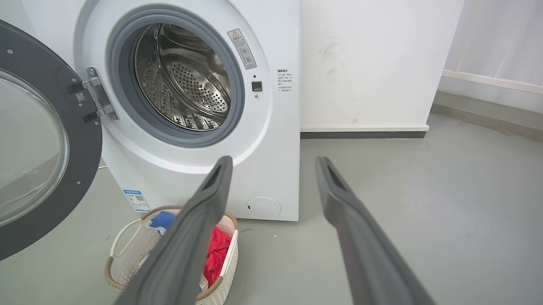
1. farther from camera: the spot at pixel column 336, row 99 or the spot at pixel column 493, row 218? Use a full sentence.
Measured from the camera, the farther of the spot at pixel column 336, row 99 and the spot at pixel column 493, row 218 is the spot at pixel column 336, row 99.
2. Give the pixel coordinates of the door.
column 85, row 140
